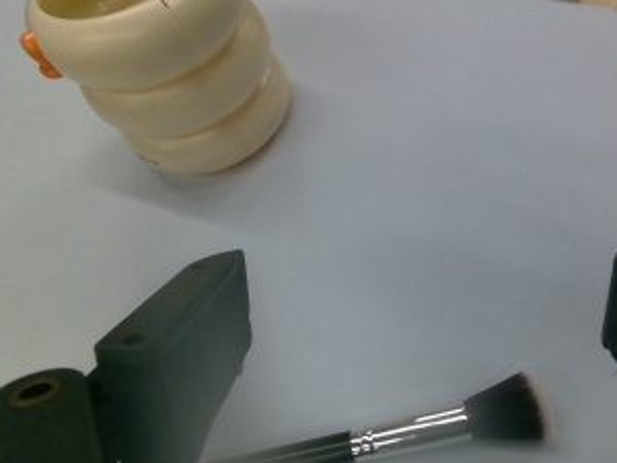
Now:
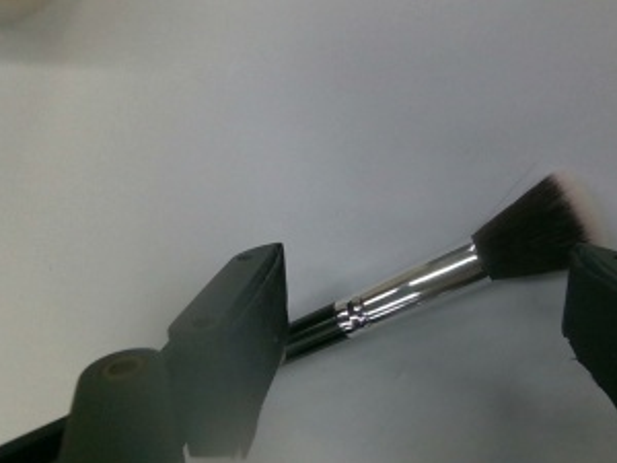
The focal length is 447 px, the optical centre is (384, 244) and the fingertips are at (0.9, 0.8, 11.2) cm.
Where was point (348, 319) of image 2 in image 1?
[358, 446]
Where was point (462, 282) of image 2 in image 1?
[450, 434]
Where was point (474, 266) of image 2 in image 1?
[461, 422]
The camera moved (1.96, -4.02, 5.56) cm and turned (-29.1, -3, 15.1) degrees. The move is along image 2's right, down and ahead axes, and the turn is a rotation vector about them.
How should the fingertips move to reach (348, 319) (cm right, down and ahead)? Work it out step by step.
Match in image 1: (358, 446)
Lens distortion: small
With the camera's turn undone = (358, 446) rotated by (29.1, 3, -15.1) degrees = (403, 206)
Disparity in y = 206 - 319 = -113 px
Pixels from centre = 206 - 244 = -38 px
Depth = (focal length × move down - pixels from centre × move ahead) / disparity = (447 × (-4.02) - (-38) × 5.56) / (-113) = (-1796.94 - (-211.28)) / (-113) = -1585.66 / (-113) = 14.0 cm
Right of the camera = (x - centre x) × depth / focal length = (348 - 384) × 14.0 / 447 = -1.1 cm
Down from the camera = (y - centre y) × depth / focal length = (319 - 244) × 14.0 / 447 = 2.3 cm
From the fingertips = (right, down, depth) - fingertips = (-1.1, 2.3, 14.0) - (0.9, 0.8, 11.2) = (-2.0, 1.5, 2.8) cm
Would the fingertips close on that exact spot? no
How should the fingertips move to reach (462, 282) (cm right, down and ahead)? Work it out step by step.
Match in image 1: (450, 434)
Lens distortion: small
With the camera's turn undone = (450, 434) rotated by (29.1, 3, -15.1) degrees = (485, 174)
Disparity in y = 174 - 282 = -108 px
Pixels from centre = 174 - 244 = -70 px
Depth = (focal length × move down - pixels from centre × move ahead) / disparity = (447 × (-4.02) - (-70) × 5.56) / (-108) = (-1796.94 - (-389.2)) / (-108) = -1407.74 / (-108) = 13.0 cm
Right of the camera = (x - centre x) × depth / focal length = (462 - 384) × 13.0 / 447 = 2.3 cm
Down from the camera = (y - centre y) × depth / focal length = (282 - 244) × 13.0 / 447 = 1.1 cm
From the fingertips = (right, down, depth) - fingertips = (2.3, 1.1, 13.0) - (0.9, 0.8, 11.2) = (1.4, 0.3, 1.8) cm
Would the fingertips close on that exact spot? no
